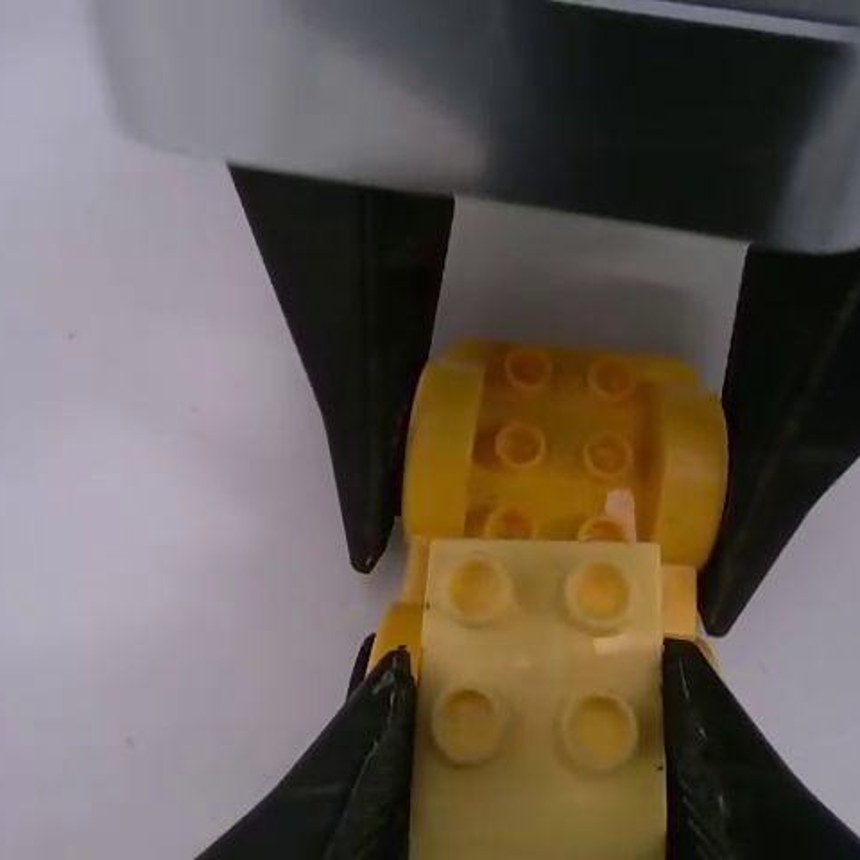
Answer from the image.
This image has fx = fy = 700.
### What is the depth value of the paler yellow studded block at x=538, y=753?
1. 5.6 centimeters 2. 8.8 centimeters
2

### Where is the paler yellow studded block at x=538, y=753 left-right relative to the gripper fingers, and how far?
0.3 centimeters to the right.

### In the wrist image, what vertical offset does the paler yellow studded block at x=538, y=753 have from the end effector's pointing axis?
0.2 centimeters down.

